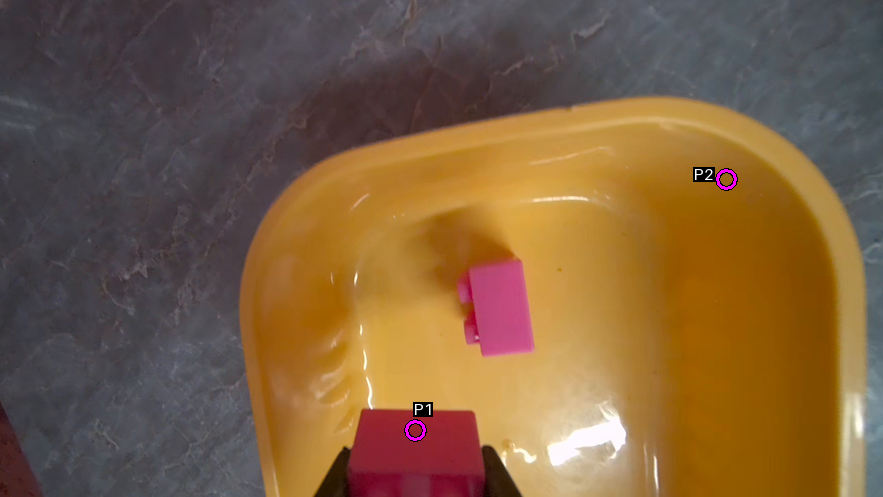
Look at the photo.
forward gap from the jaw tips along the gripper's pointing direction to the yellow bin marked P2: 3.0 centimeters
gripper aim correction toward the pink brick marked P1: 0.1 centimeters to the right, 1.0 centimeters up
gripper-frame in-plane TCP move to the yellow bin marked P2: 8.4 centimeters to the right, 6.7 centimeters up
